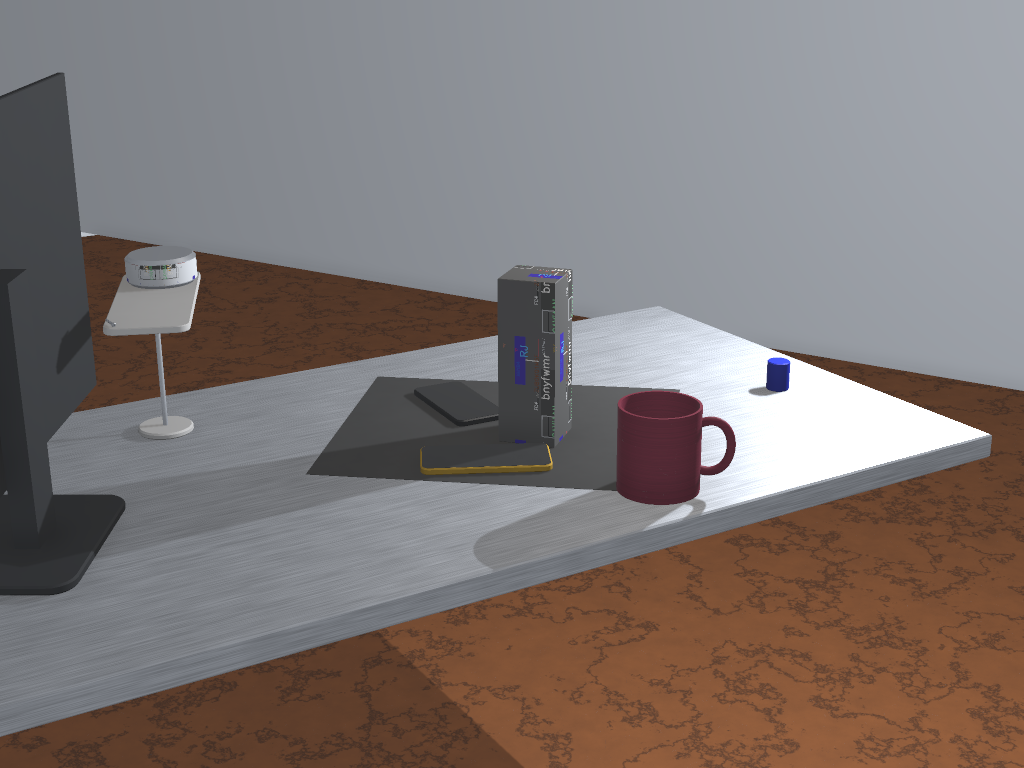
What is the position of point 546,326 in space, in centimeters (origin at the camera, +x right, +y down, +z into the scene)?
(3.9, -6.6, 167.1)

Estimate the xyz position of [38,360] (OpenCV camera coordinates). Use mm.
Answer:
(-492, -24, 1520)

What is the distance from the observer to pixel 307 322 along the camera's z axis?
4.85m

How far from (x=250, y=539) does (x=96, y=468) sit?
0.28 m

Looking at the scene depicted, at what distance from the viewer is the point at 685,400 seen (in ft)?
5.25

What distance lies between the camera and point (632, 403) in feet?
5.26

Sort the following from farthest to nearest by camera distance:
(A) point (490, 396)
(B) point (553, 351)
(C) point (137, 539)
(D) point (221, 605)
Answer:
(A) point (490, 396)
(B) point (553, 351)
(C) point (137, 539)
(D) point (221, 605)

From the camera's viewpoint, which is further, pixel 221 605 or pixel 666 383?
pixel 666 383

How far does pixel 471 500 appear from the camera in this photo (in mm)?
1574

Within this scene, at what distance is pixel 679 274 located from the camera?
465.6 centimetres

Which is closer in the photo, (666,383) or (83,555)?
(83,555)

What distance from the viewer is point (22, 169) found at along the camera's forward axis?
1473mm

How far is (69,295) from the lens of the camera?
1.62 m

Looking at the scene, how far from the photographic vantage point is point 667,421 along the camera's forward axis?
5.011 ft

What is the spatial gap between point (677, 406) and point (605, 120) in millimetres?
3159

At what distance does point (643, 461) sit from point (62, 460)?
0.67m

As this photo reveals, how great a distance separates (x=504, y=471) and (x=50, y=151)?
0.60 meters
